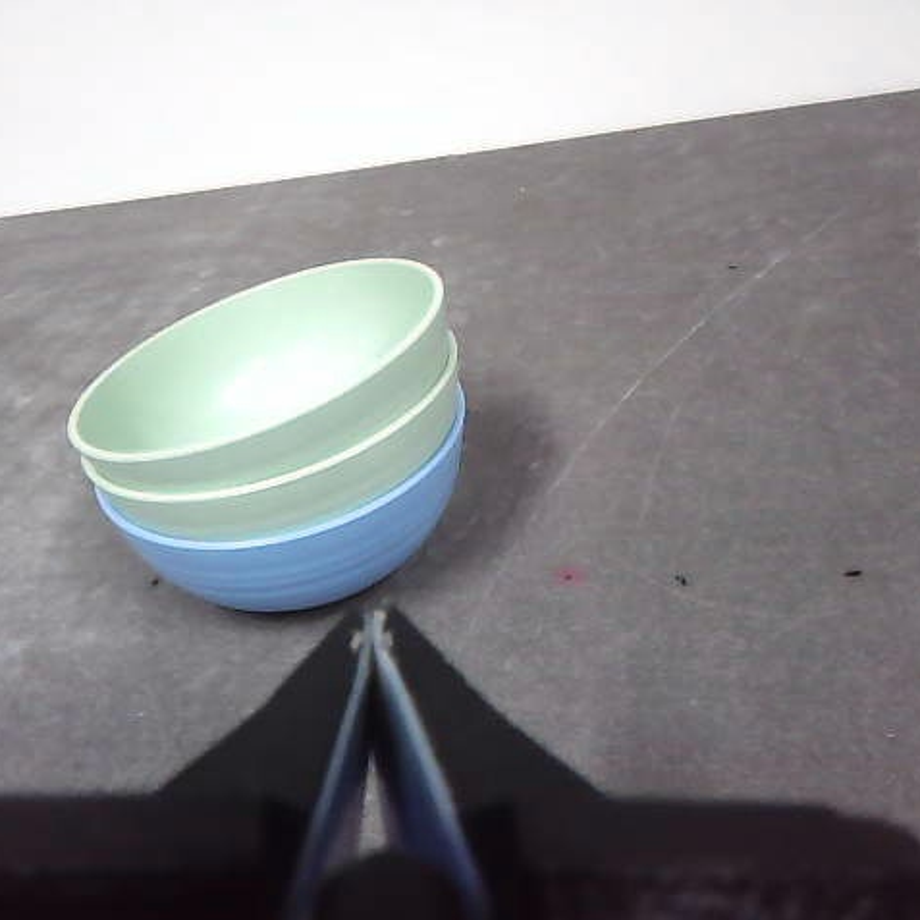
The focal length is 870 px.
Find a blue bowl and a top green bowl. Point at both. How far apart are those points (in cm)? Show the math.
Blue bowl: at (309, 568), depth ≈ 27.2 cm
Top green bowl: at (274, 377), depth ≈ 37.0 cm
Offset in the image plane ≈ 7.3 cm
Depth offset = 37.0 - 27.2 = 9.8 cm
Total distance = √(offset in the image plane² + depth offset²) = √(7.3² + 9.8²) = 12.2 cm
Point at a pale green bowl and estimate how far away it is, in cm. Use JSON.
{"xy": [344, 481], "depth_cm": 25.8}
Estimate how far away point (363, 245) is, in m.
0.608
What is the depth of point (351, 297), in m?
0.346
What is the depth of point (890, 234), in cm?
46.9
